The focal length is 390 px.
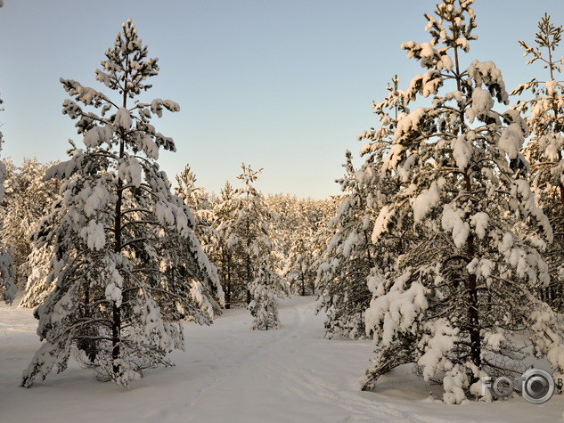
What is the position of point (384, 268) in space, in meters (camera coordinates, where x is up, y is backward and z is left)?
(-2.43, -16.39, -4.37)

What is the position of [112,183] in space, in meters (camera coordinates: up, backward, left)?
(0.65, -9.31, 4.02)

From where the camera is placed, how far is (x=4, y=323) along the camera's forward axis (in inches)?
965

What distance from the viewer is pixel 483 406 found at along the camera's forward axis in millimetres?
6927

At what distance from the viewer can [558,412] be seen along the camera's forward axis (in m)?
6.28

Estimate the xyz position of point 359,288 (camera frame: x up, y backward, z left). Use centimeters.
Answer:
(-337, -1692, -341)

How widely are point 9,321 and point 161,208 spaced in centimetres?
2338

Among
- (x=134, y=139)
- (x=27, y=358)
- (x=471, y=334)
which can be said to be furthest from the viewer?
(x=27, y=358)

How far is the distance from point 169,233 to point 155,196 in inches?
38.8

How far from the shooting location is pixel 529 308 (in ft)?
25.2

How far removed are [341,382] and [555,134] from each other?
11835 mm

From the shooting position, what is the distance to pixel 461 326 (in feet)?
26.2

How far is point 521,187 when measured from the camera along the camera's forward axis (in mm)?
7362

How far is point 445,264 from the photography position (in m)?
8.38

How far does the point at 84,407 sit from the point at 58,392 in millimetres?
1591

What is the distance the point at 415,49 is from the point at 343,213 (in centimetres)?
939

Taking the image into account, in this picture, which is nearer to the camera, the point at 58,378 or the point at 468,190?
the point at 468,190

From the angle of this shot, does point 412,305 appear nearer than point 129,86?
Yes

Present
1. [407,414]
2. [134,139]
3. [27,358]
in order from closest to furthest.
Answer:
[407,414]
[134,139]
[27,358]

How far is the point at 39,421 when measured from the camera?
6739mm

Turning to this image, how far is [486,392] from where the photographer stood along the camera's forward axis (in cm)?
734

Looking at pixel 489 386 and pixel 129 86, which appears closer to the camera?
pixel 489 386

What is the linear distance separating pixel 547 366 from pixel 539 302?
12.1 ft
